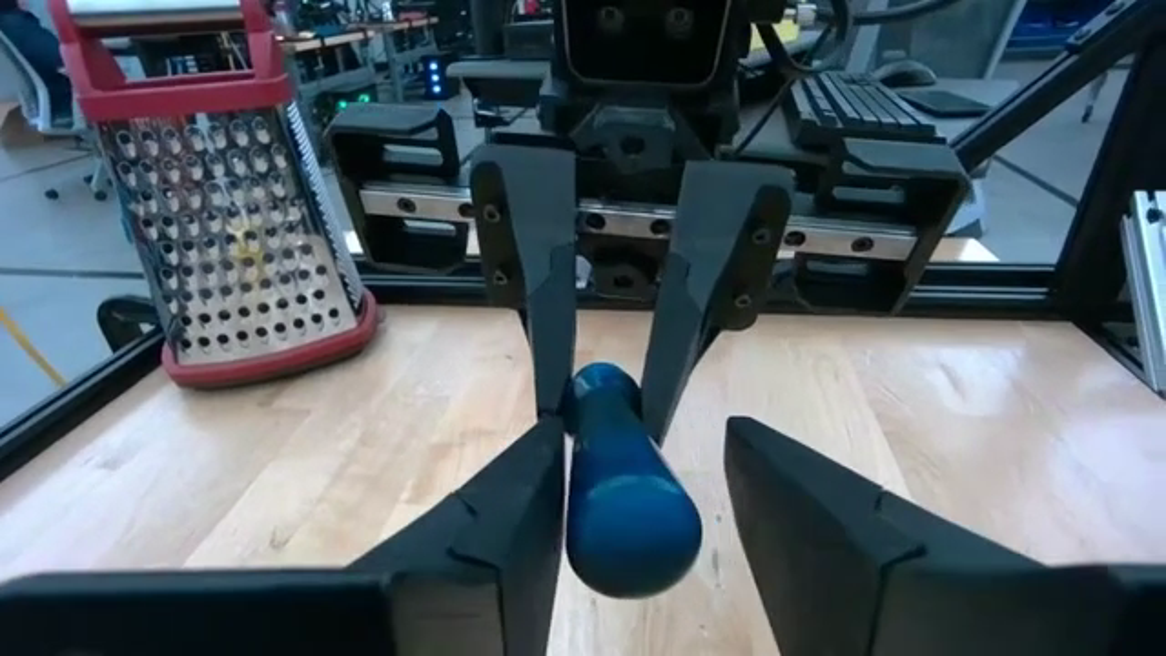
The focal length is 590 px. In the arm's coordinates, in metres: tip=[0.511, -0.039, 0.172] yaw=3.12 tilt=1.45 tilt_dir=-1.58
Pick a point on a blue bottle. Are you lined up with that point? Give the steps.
Blue bottle: pixel (627, 503)
Where the gripper would land if lowered straight down: (642, 437)
Error right in the image: about -0.003 m
Error up in the image: about -0.027 m
Image right, in the arm's axes = (cos(yaw), sin(yaw)) = (cos(3.12), sin(3.12)) = (-1.000, 0.022)
Image up, in the arm's axes = (-sin(yaw), cos(yaw)) = (-0.022, -1.000)
Move = error right * image right + error up * image up = -0.003 * (-1.000, 0.022) + (-0.027) * (-0.022, -1.000) = (0.004, 0.027) m
Target = tip + move = (0.511, -0.039) + (0.004, 0.027) = (0.515, -0.012) m
Distance to move = sqrt(0.004^2 + 0.027^2) = 0.027 m
Lined up (within 0.02 m)? 0.027 >= 0.02, so no
